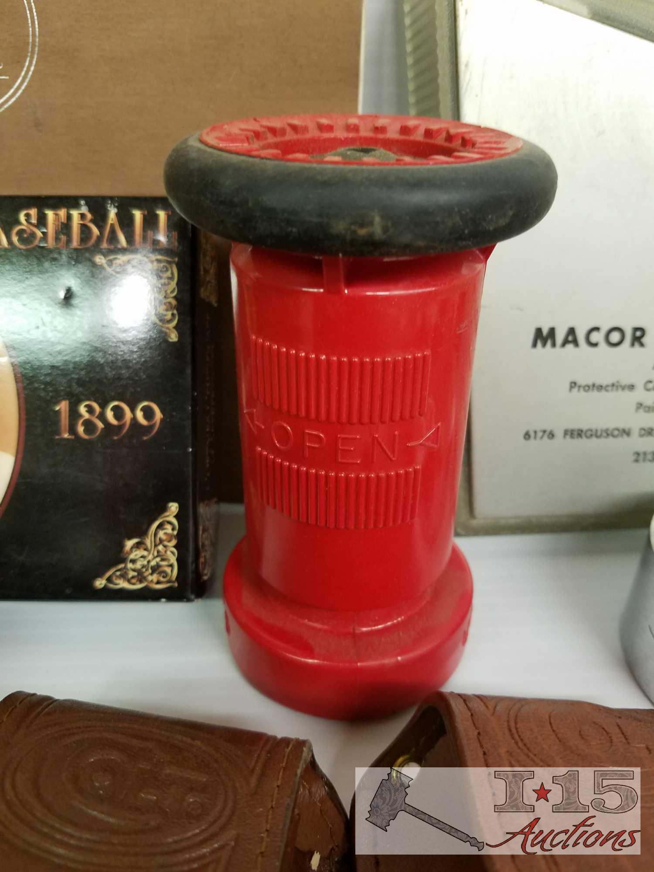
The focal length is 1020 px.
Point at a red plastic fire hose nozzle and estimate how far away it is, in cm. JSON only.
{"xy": [353, 385], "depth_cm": 25.4}
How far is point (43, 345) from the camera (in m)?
0.312
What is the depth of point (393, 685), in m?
0.289
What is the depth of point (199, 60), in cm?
31.8
